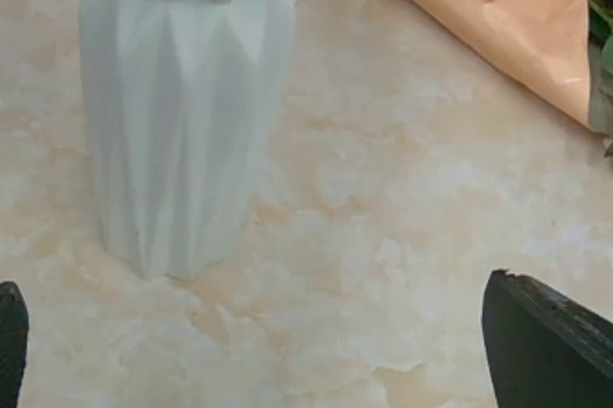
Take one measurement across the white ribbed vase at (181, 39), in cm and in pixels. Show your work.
Actual size ≈ 7.3 cm
Endpoints: (80, 37), (290, 43)
Apparent size = √((290 − 80)² + (43 − 37)²) = 210 px
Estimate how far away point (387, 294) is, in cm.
44.1
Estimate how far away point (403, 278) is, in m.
0.45
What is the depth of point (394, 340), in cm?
43.0
